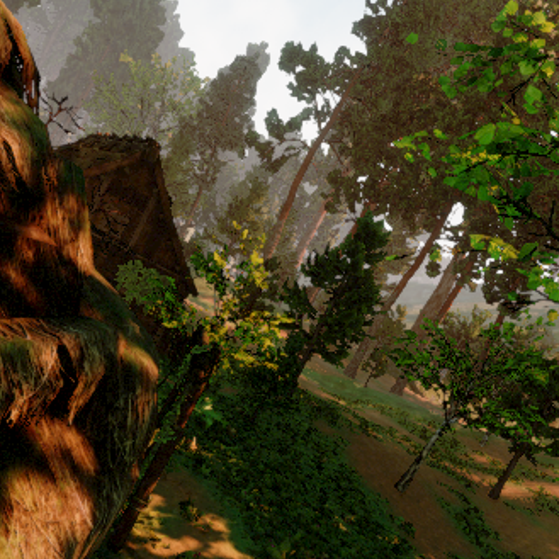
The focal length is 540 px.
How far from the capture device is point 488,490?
86.1ft

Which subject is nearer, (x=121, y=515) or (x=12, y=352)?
(x=12, y=352)

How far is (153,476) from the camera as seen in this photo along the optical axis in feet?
27.9

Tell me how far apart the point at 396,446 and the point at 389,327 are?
26815 millimetres

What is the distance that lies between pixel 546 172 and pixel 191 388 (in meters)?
6.42

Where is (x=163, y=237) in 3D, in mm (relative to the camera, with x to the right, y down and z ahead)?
(-5140, -1706, 24000)

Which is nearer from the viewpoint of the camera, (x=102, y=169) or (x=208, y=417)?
(x=208, y=417)

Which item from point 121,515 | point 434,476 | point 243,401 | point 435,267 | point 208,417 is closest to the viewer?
point 121,515

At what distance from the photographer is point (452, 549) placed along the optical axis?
58.7ft

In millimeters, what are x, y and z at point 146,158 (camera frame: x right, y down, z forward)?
(-5314, -4583, 22021)

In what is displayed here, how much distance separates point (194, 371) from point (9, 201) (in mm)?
6363

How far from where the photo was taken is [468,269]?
45.5 m

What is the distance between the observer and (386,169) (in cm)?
4660

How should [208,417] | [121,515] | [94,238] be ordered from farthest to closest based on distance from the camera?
[94,238], [208,417], [121,515]

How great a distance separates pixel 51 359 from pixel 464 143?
4337 cm

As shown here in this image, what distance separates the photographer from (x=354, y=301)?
24.1 metres

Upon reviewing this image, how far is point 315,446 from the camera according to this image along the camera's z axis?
19543 mm

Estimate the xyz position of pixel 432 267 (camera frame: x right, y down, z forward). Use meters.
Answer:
(12.24, -0.57, 46.08)

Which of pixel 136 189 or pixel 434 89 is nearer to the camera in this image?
pixel 136 189

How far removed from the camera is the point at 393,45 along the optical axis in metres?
52.7

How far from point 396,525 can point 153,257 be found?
578 inches

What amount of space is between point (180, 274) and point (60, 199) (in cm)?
2193

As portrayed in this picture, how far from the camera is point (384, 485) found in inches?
780
